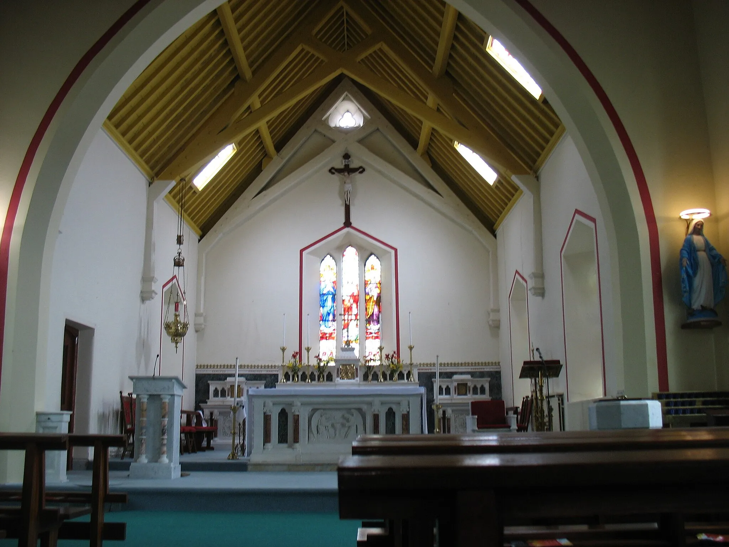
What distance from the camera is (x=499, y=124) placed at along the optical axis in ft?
29.3

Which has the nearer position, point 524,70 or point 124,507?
point 124,507

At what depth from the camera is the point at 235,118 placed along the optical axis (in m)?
9.60

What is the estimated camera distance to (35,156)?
6.13m

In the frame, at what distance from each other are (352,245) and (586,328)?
201 inches

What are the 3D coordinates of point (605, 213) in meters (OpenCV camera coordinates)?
(1.92, -0.48, 5.82)

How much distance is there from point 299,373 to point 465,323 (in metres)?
2.73

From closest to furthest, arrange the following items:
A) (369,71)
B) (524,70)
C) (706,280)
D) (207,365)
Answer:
(706,280) → (524,70) → (369,71) → (207,365)

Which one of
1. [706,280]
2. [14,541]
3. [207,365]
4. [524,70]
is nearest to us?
[14,541]

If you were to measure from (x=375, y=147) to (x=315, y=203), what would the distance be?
136 centimetres

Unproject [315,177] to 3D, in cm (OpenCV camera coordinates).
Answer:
(-80, -159, 1202)

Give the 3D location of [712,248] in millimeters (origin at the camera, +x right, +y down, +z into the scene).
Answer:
(2564, -185, 5363)

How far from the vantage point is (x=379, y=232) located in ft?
38.7

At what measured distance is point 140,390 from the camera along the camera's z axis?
646 cm

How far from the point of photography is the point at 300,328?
11.5 meters

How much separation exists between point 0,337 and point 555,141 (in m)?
5.76

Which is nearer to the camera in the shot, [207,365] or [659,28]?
[659,28]

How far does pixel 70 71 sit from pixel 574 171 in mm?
4862

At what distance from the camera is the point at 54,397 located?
6.92 m

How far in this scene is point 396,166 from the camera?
12.0m

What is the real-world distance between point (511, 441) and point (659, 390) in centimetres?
413

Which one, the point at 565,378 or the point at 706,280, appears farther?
the point at 565,378

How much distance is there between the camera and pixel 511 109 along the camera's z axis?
8.34 meters
